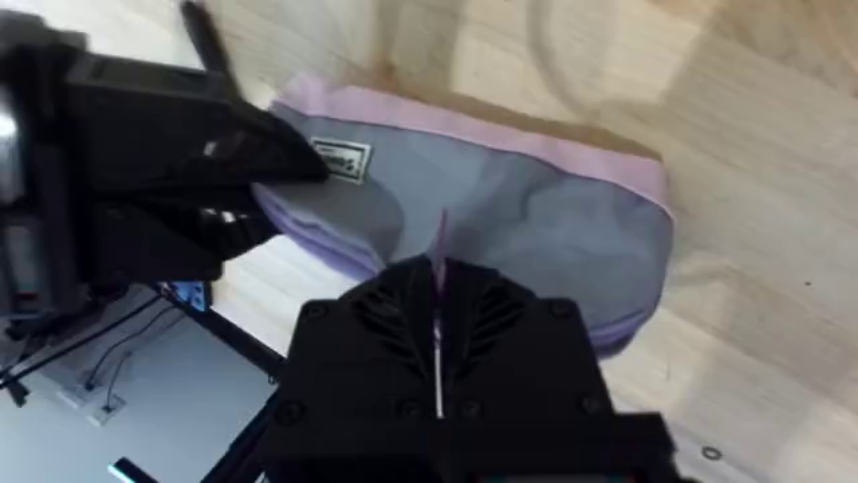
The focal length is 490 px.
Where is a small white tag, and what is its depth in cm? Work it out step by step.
Position in the image: (343, 154)
Edges: (335, 176), (342, 141)
Apparent size = √((342 − 335)² + (176 − 141)²) = 36 px
True size ≈ 1.9 cm
Distance from the camera = focal length × true size / apparent size = 490 × 1.9 / 36 = 25.9 cm
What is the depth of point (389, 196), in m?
0.235
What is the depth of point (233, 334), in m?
2.615
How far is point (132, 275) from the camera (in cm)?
20.9
